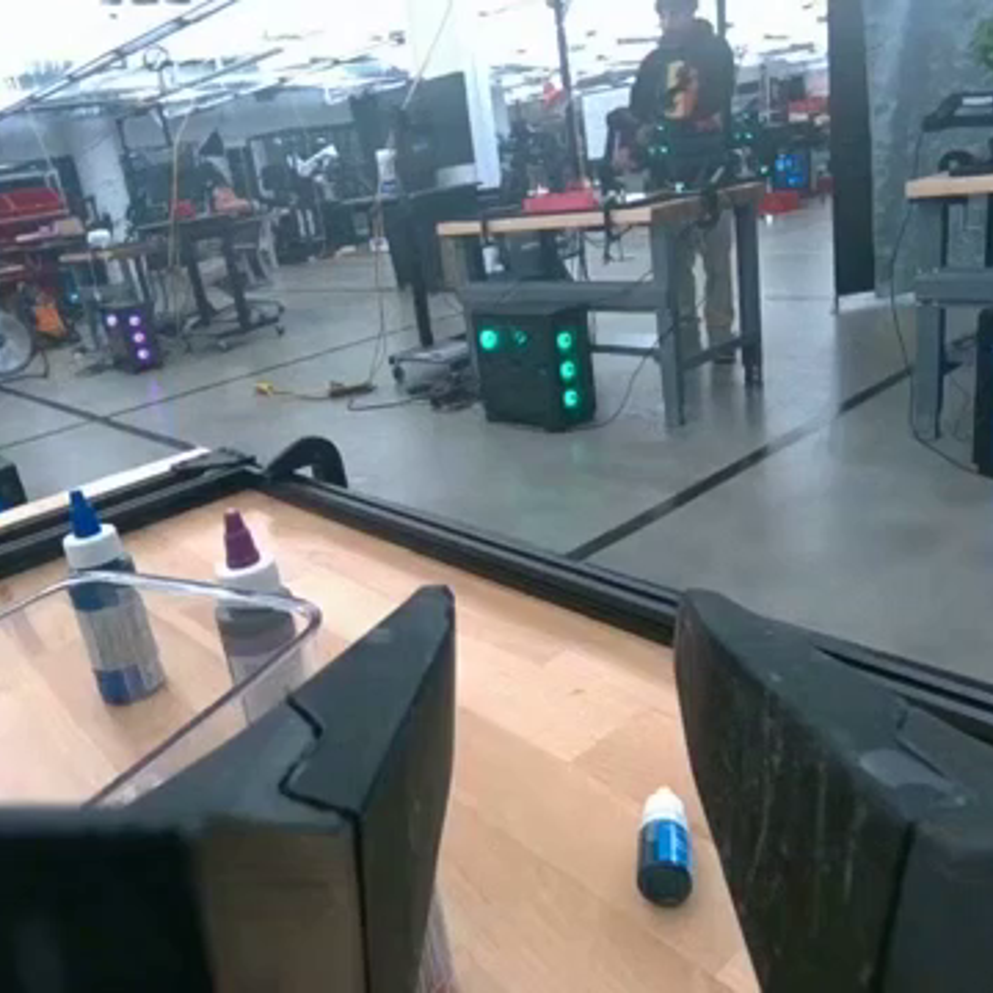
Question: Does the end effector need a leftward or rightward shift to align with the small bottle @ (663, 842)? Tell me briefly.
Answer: It's right for the small bottle @ (663, 842).

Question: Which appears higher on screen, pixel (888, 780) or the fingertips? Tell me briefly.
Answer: The fingertips are higher in the camera image.

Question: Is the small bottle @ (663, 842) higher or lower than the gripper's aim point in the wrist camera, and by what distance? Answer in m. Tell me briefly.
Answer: 0.168 meters down in the wrist view.

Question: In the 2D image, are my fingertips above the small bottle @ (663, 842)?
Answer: Yes.

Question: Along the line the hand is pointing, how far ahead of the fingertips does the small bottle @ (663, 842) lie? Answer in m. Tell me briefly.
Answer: 0.150 meters or so.

